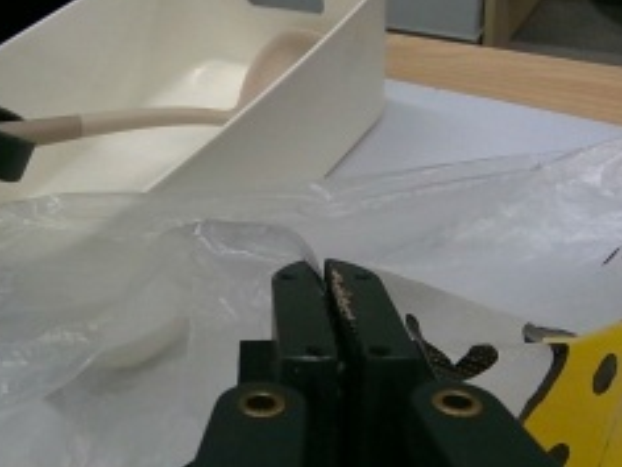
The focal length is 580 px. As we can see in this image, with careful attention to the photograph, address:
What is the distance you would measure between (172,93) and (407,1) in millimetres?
1211

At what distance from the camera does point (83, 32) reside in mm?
393

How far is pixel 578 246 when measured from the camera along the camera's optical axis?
288 millimetres

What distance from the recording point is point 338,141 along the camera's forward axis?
0.346 m

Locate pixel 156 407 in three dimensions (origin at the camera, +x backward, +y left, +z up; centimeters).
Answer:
(-26.0, 7.2, -8.1)

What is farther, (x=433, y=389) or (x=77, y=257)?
(x=77, y=257)

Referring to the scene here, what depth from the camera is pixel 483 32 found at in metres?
1.488

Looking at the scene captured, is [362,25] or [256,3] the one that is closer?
[362,25]

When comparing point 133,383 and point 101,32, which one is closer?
point 133,383

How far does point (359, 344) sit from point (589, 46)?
1667 millimetres

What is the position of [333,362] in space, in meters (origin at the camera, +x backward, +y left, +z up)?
(-0.075, -0.003, -0.017)

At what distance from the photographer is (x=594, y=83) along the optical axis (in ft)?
1.361

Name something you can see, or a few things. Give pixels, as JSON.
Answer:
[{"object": "plastic bag", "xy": [35, 296]}]

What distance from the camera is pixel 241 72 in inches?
18.23

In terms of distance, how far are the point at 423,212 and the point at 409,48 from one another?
0.235 meters

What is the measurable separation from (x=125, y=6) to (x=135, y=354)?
0.270 m

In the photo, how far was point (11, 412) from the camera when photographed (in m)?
0.268

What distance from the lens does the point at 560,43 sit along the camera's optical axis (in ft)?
5.068
